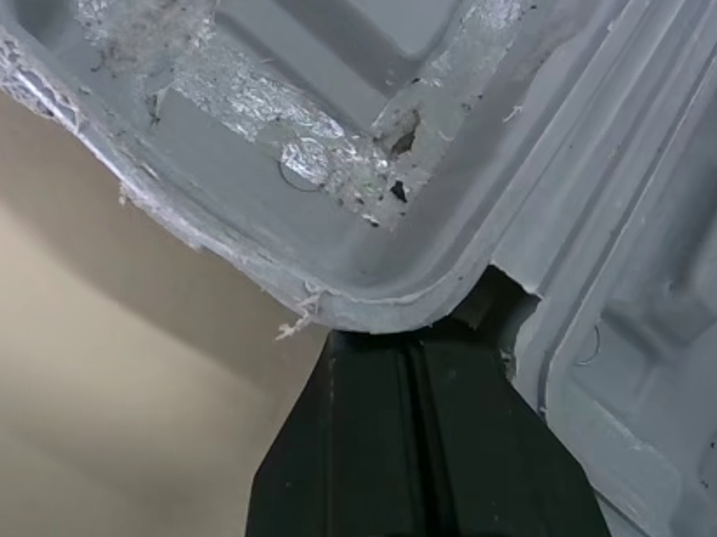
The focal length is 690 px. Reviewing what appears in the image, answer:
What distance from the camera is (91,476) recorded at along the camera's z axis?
0.312 ft

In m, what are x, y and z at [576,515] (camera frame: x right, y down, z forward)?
(0.019, 0.022, 0.062)

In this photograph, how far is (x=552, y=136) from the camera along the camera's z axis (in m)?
0.10

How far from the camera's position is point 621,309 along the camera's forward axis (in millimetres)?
111

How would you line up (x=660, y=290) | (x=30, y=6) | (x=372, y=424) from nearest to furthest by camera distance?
(x=372, y=424), (x=30, y=6), (x=660, y=290)

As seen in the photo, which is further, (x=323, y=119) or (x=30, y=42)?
(x=323, y=119)

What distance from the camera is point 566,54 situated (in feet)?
0.36

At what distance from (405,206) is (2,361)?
6.3 centimetres

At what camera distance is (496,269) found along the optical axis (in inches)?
3.57

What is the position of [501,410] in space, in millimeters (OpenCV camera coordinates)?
(14, 15, 70)

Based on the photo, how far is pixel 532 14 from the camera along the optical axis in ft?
0.40

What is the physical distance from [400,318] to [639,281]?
51 mm

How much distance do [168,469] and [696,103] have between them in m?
0.10

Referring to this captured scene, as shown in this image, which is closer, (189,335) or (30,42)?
(30,42)

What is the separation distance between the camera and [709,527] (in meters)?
0.11

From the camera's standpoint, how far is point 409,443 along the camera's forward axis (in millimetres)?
66

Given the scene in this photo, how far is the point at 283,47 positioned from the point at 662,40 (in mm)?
61

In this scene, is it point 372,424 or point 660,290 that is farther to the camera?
point 660,290

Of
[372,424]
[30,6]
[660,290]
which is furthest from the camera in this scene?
[660,290]

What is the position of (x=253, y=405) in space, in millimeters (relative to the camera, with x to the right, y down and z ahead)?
(-16, 21, 104)

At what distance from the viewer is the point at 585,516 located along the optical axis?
6.2 centimetres

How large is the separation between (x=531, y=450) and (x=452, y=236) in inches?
1.29

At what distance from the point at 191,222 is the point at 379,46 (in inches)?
1.94
